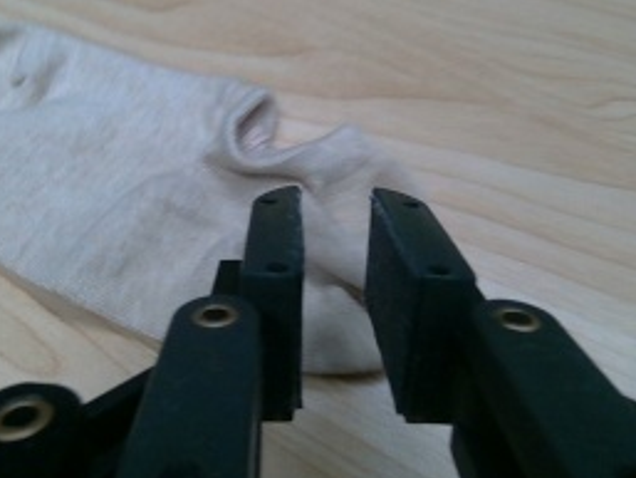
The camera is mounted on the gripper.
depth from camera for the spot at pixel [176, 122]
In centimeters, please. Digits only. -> 15.9
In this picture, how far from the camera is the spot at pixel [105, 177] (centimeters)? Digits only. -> 14.8
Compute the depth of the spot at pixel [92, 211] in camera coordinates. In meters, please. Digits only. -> 0.141
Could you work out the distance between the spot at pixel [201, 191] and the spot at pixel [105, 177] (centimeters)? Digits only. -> 3.0
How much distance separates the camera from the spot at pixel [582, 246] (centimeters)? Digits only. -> 15.4
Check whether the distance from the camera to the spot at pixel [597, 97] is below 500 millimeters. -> Yep.
